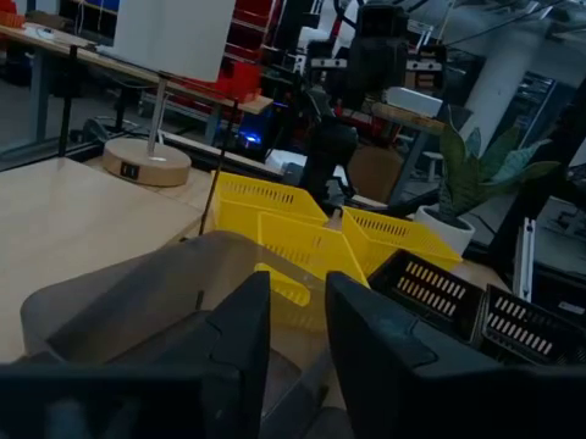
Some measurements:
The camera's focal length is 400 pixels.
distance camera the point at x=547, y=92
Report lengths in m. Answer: The camera is 3.781 m from the point at x=547, y=92.
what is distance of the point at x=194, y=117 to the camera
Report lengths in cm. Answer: The point at x=194, y=117 sits about 334.3 cm away.
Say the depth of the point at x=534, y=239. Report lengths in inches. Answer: Depth: 28.9 in.
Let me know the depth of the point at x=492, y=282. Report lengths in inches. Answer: I'd estimate 28.0 in.
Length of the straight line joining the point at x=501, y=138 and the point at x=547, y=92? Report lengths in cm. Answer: My estimate is 388.4 cm.
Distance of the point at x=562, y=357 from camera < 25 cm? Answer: No.
